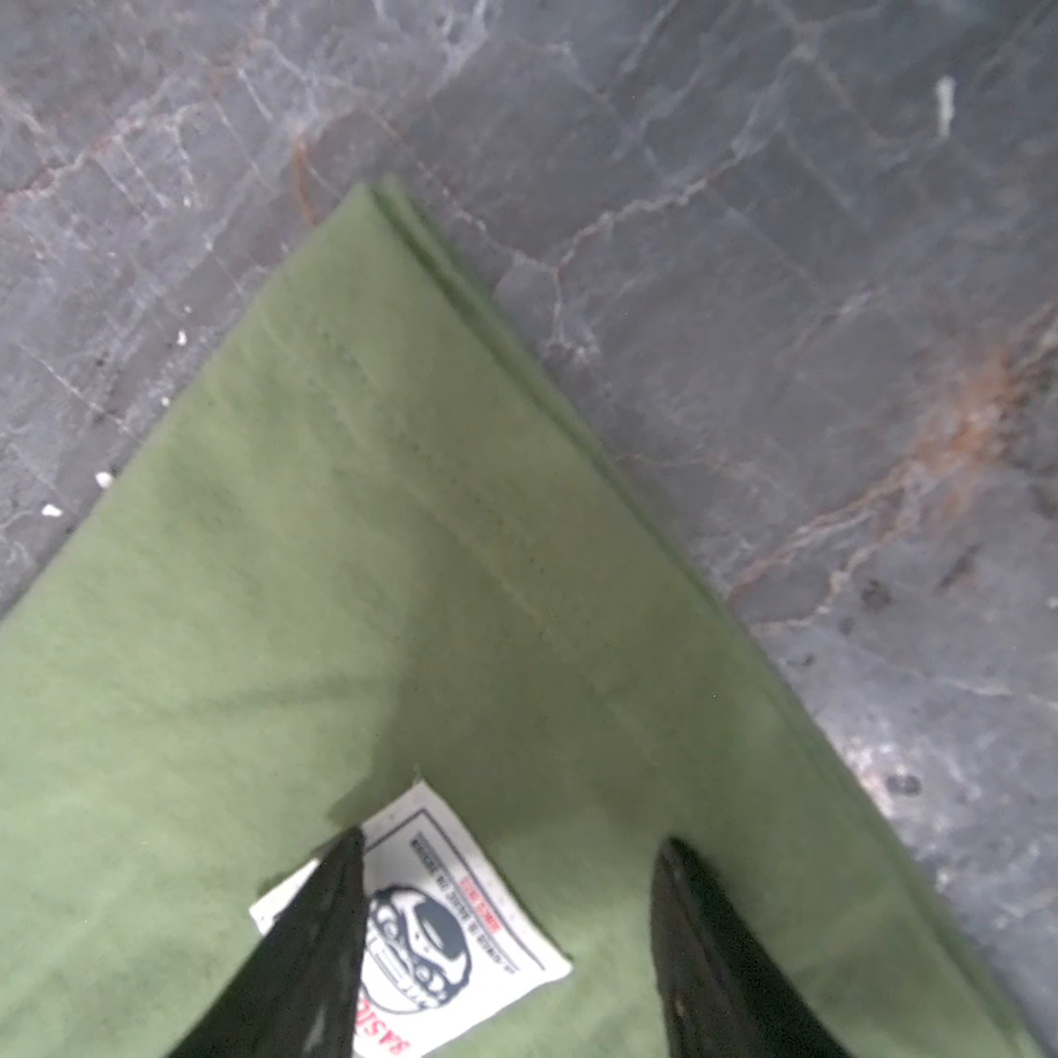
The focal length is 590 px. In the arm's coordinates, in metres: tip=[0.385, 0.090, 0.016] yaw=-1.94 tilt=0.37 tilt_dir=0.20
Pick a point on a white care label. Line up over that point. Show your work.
White care label: pixel (457, 953)
Spot straight below the gripper: (513, 842)
Offset right in the image ≈ -0.010 m
Offset up in the image ≈ -0.021 m
Image right, in the arm's axes = (cos(yaw), sin(yaw)) = (cos(-1.94), sin(-1.94)) = (-0.361, -0.933)
Image up, in the arm's axes = (-sin(yaw), cos(yaw)) = (0.933, -0.361)
Move = offset right * image right + offset up * image up = -0.010 * (-0.361, -0.933) + (-0.021) * (0.933, -0.361) = (-0.016, 0.017) m
New position = tip + move = (0.385, 0.090) + (-0.016, 0.017) = (0.369, 0.107) m
Length of the move = sqrt((-0.016)^2 + 0.017^2) = 0.023 m
Lined up before the move (within 0.02 m)? 0.023 >= 0.02, so no
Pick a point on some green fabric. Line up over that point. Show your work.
Green fabric: pixel (368, 585)
Spot straight below the gripper: (513, 842)
Offset right in the image ≈ -0.025 m
Offset up in the image ≈ 0.041 m
Image right, in the arm's axes = (cos(yaw), sin(yaw)) = (cos(-1.94), sin(-1.94)) = (-0.361, -0.933)
Image up, in the arm's axes = (-sin(yaw), cos(yaw)) = (0.933, -0.361)
Move = offset right * image right + offset up * image up = -0.025 * (-0.361, -0.933) + 0.041 * (0.933, -0.361) = (0.047, 0.009) m
New position = tip + move = (0.385, 0.090) + (0.047, 0.009) = (0.432, 0.099) m
Length of the move = sqrt(0.047^2 + 0.009^2) = 0.048 m
Lined up before the move (within 0.02 m)? 0.048 >= 0.02, so no
